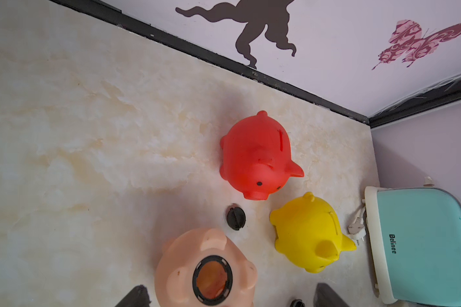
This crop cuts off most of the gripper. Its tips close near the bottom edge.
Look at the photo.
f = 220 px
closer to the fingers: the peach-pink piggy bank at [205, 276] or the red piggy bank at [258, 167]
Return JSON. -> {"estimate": "peach-pink piggy bank"}
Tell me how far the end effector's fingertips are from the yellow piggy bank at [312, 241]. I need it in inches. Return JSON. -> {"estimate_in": 11.0}
